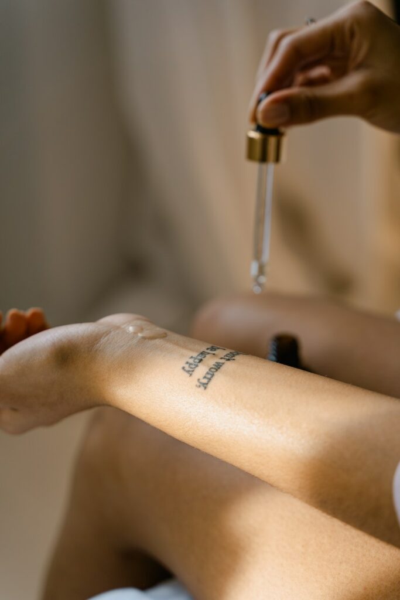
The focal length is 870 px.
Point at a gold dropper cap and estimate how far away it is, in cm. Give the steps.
Pixel: (265, 145)
Endpoints: (247, 136), (283, 152)
Apparent size = sqrt((283 - 247)^2 + (152 - 136)^2) = 39 px
Actual size ≈ 1.9 cm
Distance = focal length * actual size / apparent size = 870 * 1.9 / 39 = 42.4 cm
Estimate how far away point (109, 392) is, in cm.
31.8
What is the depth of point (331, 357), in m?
0.405
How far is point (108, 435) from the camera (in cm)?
39.9
